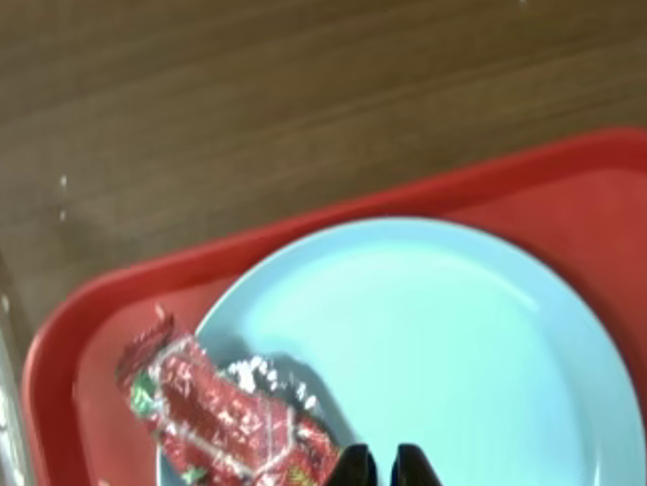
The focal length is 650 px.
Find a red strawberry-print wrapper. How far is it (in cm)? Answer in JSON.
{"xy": [248, 444], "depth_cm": 25.7}
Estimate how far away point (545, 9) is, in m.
0.292
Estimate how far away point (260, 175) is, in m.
0.287
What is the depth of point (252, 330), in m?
0.271
